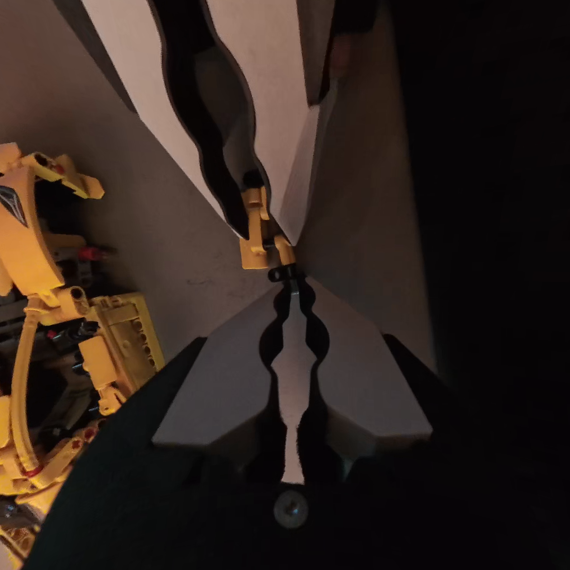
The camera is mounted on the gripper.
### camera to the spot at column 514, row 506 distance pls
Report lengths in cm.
5cm

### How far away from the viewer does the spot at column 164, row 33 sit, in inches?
4in

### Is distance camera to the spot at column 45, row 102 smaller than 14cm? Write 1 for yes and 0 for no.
0

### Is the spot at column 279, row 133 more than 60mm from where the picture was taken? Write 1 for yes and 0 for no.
1

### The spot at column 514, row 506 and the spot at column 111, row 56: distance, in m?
0.16m

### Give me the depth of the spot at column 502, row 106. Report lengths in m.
0.11m

